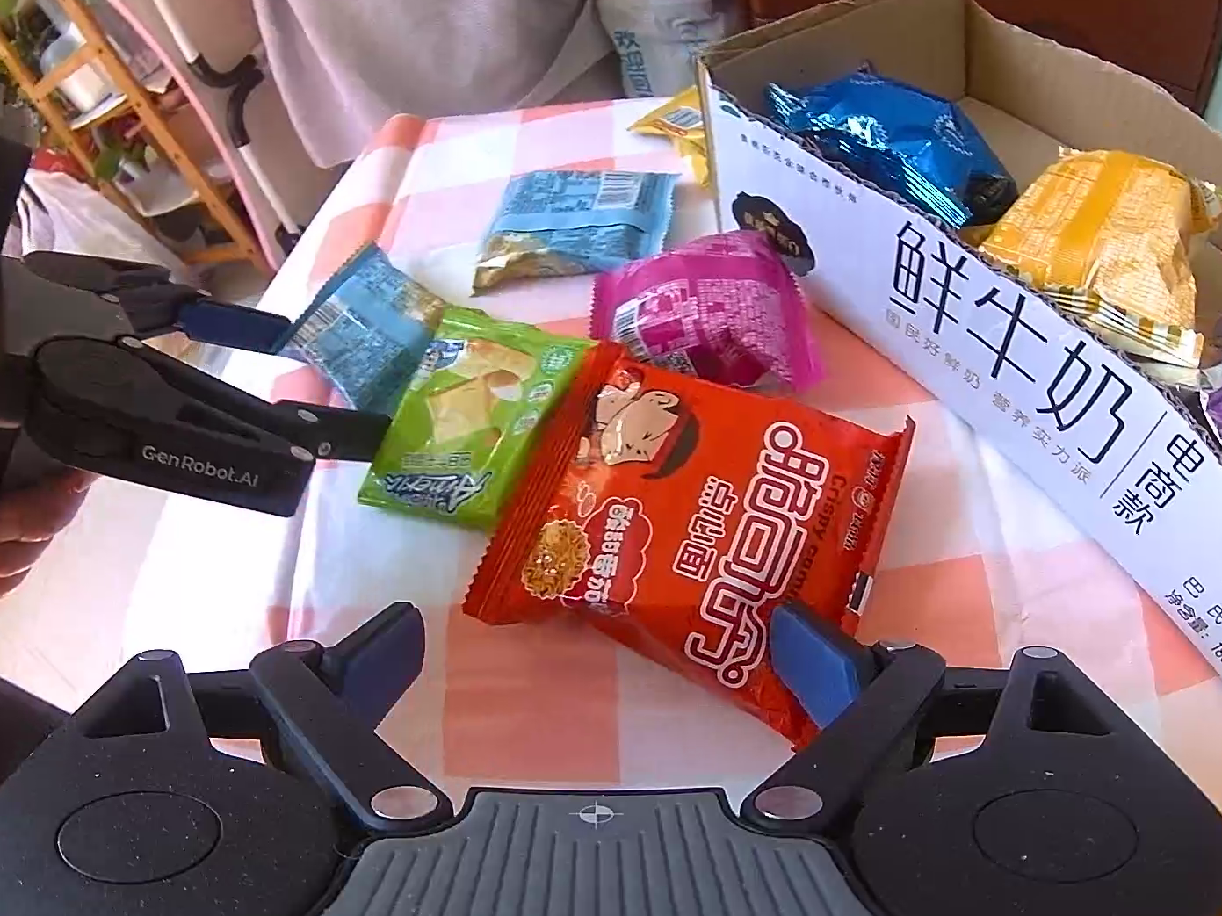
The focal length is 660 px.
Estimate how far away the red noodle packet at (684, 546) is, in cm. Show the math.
Physical size ≈ 7.6 cm
Endpoints: (643, 653), (745, 390)
Size in the image = √((745 − 643)² + (653 − 390)²) = 282 px
Distance from the camera = focal length × physical size / size in the image = 660 × 7.6 / 282 = 17.8 cm
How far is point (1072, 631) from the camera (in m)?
0.15
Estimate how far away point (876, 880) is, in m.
0.04
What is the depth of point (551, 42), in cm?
59.4
